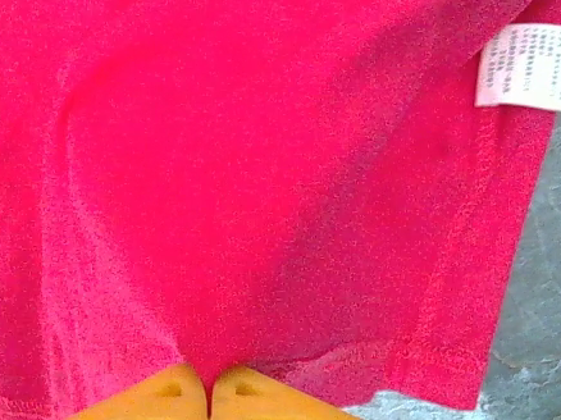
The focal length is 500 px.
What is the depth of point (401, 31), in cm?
17.0
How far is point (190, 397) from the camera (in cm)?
7.7
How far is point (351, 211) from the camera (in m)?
0.180
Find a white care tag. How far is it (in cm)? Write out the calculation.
Position in the image: (530, 65)
Endpoints: (528, 106), (534, 23)
Apparent size = √((534 − 528)² + (106 − 23)²) = 83 px
True size ≈ 3.0 cm
Depth = focal length × true size ÷ apparent size = 500 × 3.0 ÷ 83 = 18.1 cm
